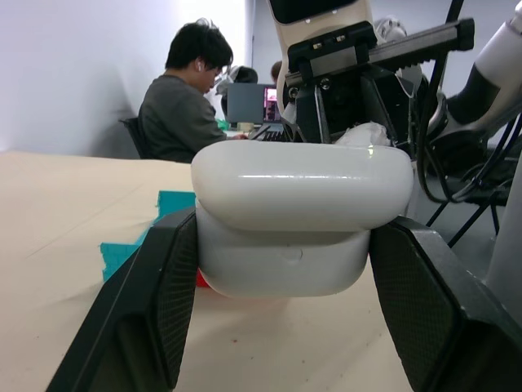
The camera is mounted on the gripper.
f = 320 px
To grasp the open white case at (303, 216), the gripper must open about 5.1 centimeters.
